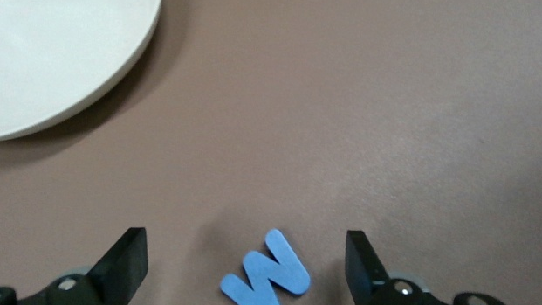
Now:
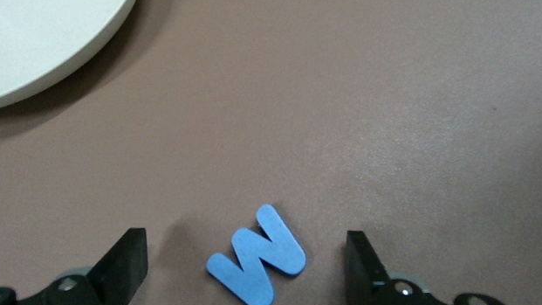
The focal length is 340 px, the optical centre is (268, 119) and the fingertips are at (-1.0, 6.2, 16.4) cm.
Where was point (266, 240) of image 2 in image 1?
[274, 262]
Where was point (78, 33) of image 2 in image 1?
[99, 63]
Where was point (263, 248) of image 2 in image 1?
[271, 269]
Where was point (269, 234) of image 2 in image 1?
[276, 257]
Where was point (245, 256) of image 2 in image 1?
[255, 277]
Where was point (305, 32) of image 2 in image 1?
[310, 66]
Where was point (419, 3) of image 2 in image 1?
[415, 39]
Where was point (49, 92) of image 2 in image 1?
[70, 118]
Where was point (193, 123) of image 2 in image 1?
[206, 151]
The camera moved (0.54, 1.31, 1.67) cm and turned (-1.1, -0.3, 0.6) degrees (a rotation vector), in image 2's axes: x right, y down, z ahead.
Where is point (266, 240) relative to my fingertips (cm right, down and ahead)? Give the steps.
Match in image 1: (274, 262)
Lens distortion: small
With the camera's turn undone = (274, 262) rotated by (1.1, 0.3, -0.6) degrees = (277, 254)
Shift in y = 254 − 240 = 14 px
Pixels from centre = 254 − 119 = 135 px
Depth = (focal length × move down − pixels from centre × move ahead) / shift = (340 × 1.31 − 135 × 1.67) / 14 = (445.4 − 225.45) / 14 = 219.95 / 14 = 15.7 cm
Right of the camera = (x − centre x) × depth / focal length = (266 − 268) × 15.7 / 340 = -0.1 cm
Down from the camera = (y − centre y) × depth / focal length = (240 − 119) × 15.7 / 340 = 5.6 cm
From the fingertips = (right, down, depth) − fingertips = (-0.1, 5.6, 15.7) − (-1.0, 6.2, 16.4) = (0.9, -0.6, -0.7) cm
Would closing now pinch that exact spot? yes
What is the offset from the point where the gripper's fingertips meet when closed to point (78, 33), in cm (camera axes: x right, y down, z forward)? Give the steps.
Match in image 1: (99, 63)
Lens distortion: small
With the camera's turn undone = (99, 63) rotated by (1.1, 0.3, -0.6) degrees = (100, 58)
Shift in y = 58 − 33 = 25 px
Pixels from centre = 58 − 119 = -61 px
Depth = (focal length × move down − pixels from centre × move ahead) / shift = (340 × 1.31 − (-61) × 1.67) / 25 = (445.4 − (-101.87)) / 25 = 547.27 / 25 = 21.9 cm
Right of the camera = (x − centre x) × depth / focal length = (78 − 268) × 21.9 / 340 = -12.2 cm
Down from the camera = (y − centre y) × depth / focal length = (33 − 119) × 21.9 / 340 = -5.5 cm
From the fingertips = (right, down, depth) − fingertips = (-12.2, -5.5, 21.9) − (-1.0, 6.2, 16.4) = (-11.2, -11.7, 5.5) cm
Would closing now pinch that exact spot? no
